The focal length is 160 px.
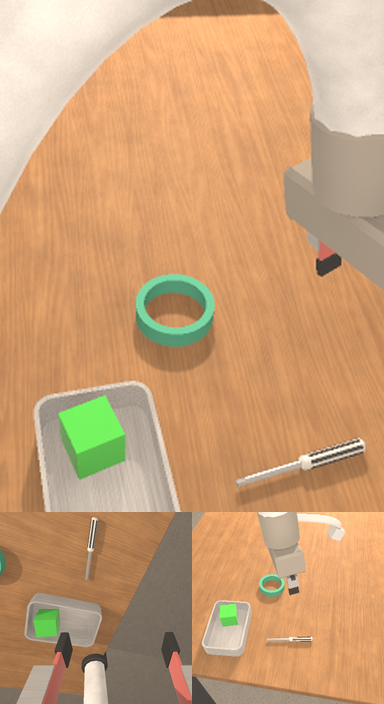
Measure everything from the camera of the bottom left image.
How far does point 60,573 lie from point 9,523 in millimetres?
149

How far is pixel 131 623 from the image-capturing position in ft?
5.45

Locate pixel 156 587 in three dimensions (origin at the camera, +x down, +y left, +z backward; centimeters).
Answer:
(-19.8, -58.1, -144.5)

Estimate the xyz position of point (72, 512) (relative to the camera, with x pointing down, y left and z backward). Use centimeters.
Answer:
(-20.9, 5.1, -33.2)

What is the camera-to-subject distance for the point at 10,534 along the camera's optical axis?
0.35 metres

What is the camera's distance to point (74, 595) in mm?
442

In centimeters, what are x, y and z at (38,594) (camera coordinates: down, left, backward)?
(-3.7, 14.7, -42.4)

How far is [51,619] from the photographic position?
1.366ft

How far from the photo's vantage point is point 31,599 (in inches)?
16.07

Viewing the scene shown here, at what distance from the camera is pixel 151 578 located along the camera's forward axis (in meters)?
1.39

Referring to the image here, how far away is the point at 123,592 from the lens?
1.451 feet

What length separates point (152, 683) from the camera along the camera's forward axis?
7.334ft

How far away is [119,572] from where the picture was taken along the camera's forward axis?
16.14 inches
